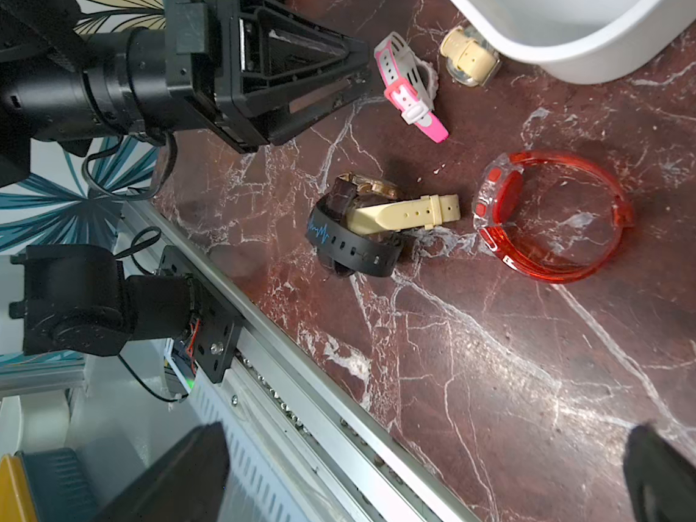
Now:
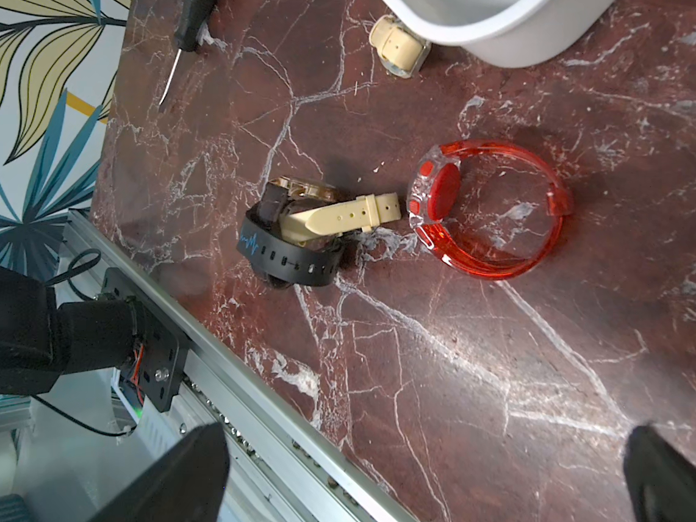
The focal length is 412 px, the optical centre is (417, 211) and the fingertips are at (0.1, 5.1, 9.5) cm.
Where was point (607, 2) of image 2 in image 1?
[681, 28]
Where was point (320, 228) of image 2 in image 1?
[388, 224]
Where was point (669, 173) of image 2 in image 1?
out of view
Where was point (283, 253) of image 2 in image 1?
[352, 244]
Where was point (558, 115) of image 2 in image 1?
[623, 131]
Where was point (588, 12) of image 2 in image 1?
[663, 38]
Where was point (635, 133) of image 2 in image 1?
out of view
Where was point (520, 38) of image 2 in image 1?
[595, 60]
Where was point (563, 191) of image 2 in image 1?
[627, 204]
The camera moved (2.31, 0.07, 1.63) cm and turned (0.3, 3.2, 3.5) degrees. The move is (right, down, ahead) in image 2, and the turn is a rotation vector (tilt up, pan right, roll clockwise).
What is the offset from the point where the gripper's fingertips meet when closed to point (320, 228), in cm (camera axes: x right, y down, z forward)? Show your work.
Match in image 1: (388, 224)
Lens distortion: small
With the camera's turn undone = (388, 224) rotated by (-0.3, -3.2, -3.5) degrees = (366, 229)
Shift in x = 366 - 320 = 46 px
Pixels from centre = 366 - 417 = -51 px
Depth = (focal length * move right - pixels from centre * move ahead) / shift = (412 * 2.31 - (-51) * 1.63) / 46 = (951.72 - (-83.13)) / 46 = 1034.85 / 46 = 22.5 cm
Right of the camera = (x - centre x) * depth / focal length = (320 - 417) * 22.5 / 412 = -5.3 cm
Down from the camera = (y - centre y) * depth / focal length = (228 - 211) * 22.5 / 412 = 0.9 cm
From the fingertips = (right, down, depth) - fingertips = (-5.3, 0.9, 22.5) - (0.1, 5.1, 9.5) = (-5.4, -4.2, 13.0) cm
Would closing now pinch that exact spot? no
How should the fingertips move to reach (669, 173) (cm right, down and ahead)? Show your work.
Match in image 1: out of view, so can't triangulate
Depth by eye: about 17.3 cm
Right of the camera = (x - centre x) * depth / focal length = (669 - 417) * 17.3 / 412 = 10.6 cm
Down from the camera = (y - centre y) * depth / focal length = (173 - 211) * 17.3 / 412 = -1.6 cm
From the fingertips = (right, down, depth) - fingertips = (10.6, -1.6, 17.3) - (0.1, 5.1, 9.5) = (10.5, -6.7, 7.8) cm
Would closing now pinch that exact spot? no
